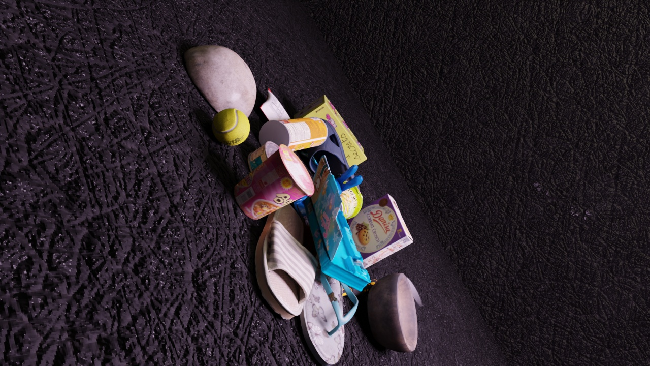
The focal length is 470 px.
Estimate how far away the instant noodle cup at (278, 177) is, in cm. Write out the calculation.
Edges: (245, 214), (302, 162)
Actual size across the view: about 13.0 cm
Apparent size = sqrt((302 - 245)^2 + (214 - 162)^2) = 77 px
Distance = focal length * actual size / apparent size = 470 * 13.0 / 77 = 79.4 cm
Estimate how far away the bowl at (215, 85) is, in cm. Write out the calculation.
Edges: (194, 46), (248, 116)
Actual size across the view: about 17.9 cm
Apparent size = sqrt((248 - 194)^2 + (116 - 46)^2) = 88 px
Distance = focal length * actual size / apparent size = 470 * 17.9 / 88 = 95.6 cm
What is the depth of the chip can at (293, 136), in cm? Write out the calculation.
Edges: (258, 137), (327, 132)
Actual size across the view: about 16.1 cm
Apparent size = sqrt((327 - 258)^2 + (137 - 132)^2) = 69 px
Distance = focal length * actual size / apparent size = 470 * 16.1 / 69 = 109.7 cm
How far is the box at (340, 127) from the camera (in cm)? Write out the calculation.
Edges: (309, 104), (357, 164)
Actual size across the view: about 22.8 cm
Apparent size = sqrt((357 - 309)^2 + (164 - 104)^2) = 77 px
Distance = focal length * actual size / apparent size = 470 * 22.8 / 77 = 139.2 cm
